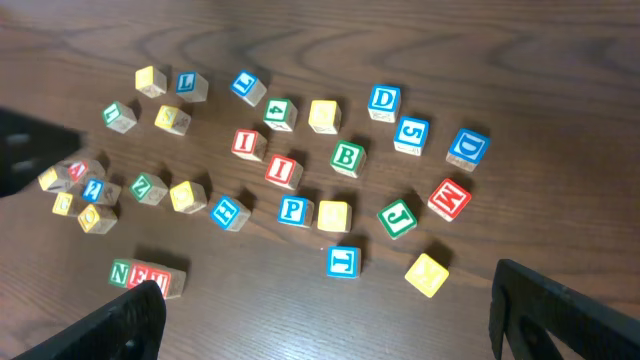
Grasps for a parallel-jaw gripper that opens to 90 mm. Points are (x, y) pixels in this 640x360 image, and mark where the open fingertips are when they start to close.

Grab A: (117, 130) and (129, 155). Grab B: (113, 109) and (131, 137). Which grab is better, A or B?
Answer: B

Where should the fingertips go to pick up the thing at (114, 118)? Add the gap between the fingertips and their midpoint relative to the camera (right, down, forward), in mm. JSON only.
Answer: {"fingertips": [[127, 104], [134, 125]], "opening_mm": 42, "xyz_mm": [-283, -97, 491]}

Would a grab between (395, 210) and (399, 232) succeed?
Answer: No

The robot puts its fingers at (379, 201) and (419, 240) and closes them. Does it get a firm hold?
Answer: Yes

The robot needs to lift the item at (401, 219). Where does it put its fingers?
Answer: [[377, 234], [418, 207]]

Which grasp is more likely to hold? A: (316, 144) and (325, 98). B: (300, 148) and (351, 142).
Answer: A

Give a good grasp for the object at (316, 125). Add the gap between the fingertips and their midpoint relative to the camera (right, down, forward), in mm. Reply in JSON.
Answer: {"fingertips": [[307, 120], [348, 122]], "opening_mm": 53, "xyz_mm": [13, -70, 397]}

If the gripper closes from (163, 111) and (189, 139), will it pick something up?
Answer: Yes

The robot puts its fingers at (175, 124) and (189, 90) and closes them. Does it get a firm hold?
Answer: No

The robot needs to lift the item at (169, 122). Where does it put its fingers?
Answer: [[161, 140], [195, 106]]

